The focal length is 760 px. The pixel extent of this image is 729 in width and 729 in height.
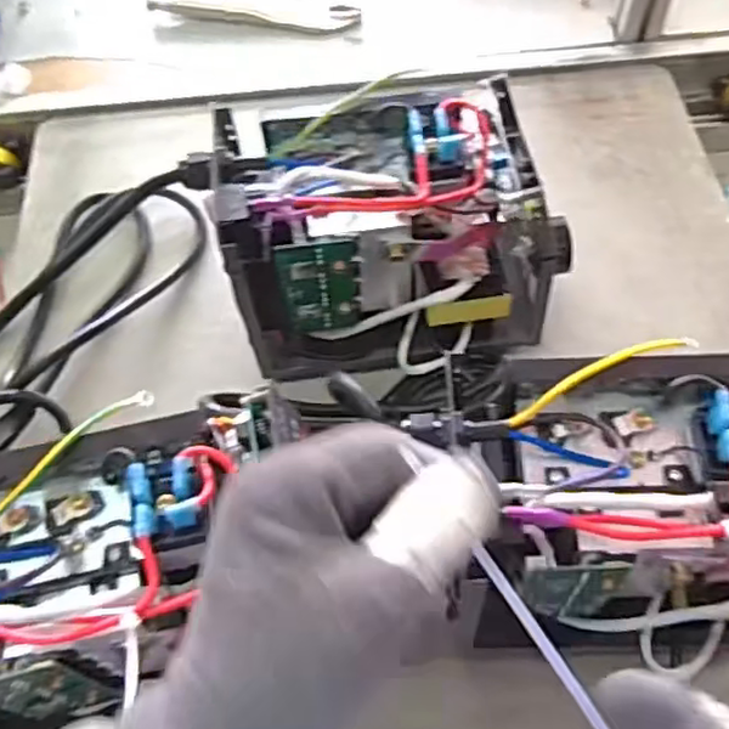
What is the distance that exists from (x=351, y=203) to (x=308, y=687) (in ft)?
1.033

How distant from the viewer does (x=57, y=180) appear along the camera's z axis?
67.3 cm

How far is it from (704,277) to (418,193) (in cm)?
27.8

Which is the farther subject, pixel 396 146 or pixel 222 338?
pixel 222 338

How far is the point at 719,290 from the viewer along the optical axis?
0.586 meters

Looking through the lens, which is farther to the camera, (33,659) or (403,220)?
(403,220)

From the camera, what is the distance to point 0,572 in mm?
360

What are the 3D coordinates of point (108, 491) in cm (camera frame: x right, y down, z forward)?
(-12.7, 6.3, 37.7)

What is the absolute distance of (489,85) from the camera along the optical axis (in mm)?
480

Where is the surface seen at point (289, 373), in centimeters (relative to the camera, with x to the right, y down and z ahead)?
(-5.5, 0.7, 56.5)

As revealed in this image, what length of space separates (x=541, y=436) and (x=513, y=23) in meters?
0.536

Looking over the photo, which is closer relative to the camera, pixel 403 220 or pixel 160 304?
pixel 403 220

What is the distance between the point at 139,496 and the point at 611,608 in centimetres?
27.0

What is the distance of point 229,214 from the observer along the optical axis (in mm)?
437

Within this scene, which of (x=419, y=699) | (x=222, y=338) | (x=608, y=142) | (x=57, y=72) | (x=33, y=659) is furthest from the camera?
(x=57, y=72)

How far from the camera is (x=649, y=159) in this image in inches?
26.29

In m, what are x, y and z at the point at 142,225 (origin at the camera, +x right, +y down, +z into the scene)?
(-0.187, -0.117, 0.641)

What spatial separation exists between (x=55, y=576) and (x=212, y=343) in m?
0.259

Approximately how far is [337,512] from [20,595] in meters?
0.186

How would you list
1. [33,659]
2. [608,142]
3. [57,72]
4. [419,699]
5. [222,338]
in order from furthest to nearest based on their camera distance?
[57,72]
[608,142]
[222,338]
[419,699]
[33,659]

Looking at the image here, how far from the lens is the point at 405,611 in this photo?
21.7cm

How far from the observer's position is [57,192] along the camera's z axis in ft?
2.188

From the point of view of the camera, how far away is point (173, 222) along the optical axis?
642 millimetres
